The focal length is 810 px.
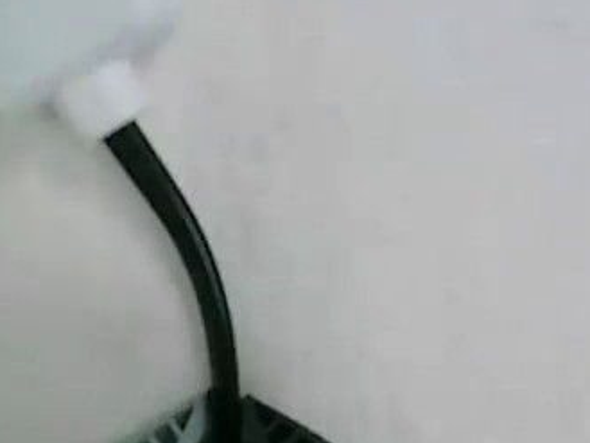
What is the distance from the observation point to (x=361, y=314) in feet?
0.392

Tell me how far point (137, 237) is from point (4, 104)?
0.026 meters

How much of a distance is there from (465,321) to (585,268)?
0.018m

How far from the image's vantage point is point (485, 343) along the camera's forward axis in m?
0.119

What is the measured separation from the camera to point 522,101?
4.43 inches

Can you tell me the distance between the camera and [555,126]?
0.113 m

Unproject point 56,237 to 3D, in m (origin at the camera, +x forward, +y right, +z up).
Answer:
(0.119, -0.035, -0.002)

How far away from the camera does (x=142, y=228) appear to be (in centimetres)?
11.8

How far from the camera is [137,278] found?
0.390 feet

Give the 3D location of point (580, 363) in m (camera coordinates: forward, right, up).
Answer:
(0.118, 0.041, -0.021)

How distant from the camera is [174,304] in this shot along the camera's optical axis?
119mm

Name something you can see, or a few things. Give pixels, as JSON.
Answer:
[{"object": "black cord", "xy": [176, 230]}]

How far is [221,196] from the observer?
0.386 ft

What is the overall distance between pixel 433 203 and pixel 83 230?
0.051 m

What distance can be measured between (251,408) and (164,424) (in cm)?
1.4
